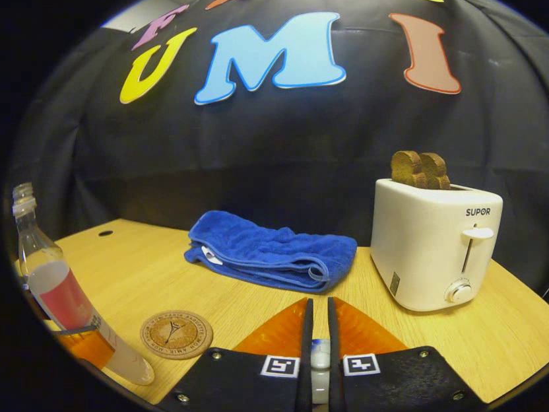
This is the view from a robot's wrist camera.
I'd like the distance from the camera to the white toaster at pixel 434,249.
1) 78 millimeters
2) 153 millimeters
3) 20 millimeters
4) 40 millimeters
2
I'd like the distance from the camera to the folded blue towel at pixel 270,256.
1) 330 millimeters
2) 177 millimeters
1
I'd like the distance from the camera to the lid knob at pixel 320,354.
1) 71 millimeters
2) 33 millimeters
1
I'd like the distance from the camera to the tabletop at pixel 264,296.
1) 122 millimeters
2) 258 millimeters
2
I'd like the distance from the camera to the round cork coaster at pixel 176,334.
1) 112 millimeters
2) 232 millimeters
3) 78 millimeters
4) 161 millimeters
4
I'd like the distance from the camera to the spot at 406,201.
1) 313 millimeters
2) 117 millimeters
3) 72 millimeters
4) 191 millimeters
4
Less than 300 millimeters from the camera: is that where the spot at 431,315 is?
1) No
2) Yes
2
